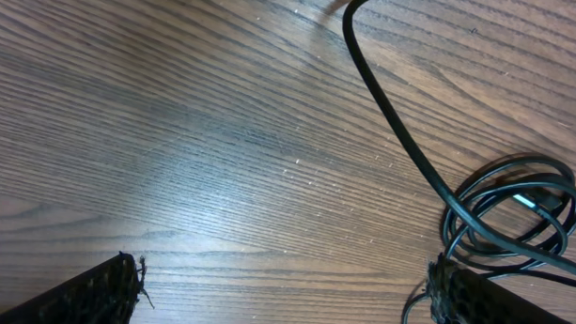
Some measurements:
(1) What depth would a depth sensor at the camera report for the spot at (401, 250)? No need to be exact.
Solution: Around 253 mm.
(2) Of the spot at (274, 226) and the spot at (443, 35), which is a longer way from the camera?
Solution: The spot at (274, 226).
(3) distance the spot at (443, 35) and the spot at (274, 226)
No need to be exact.
Solution: Around 162 mm.
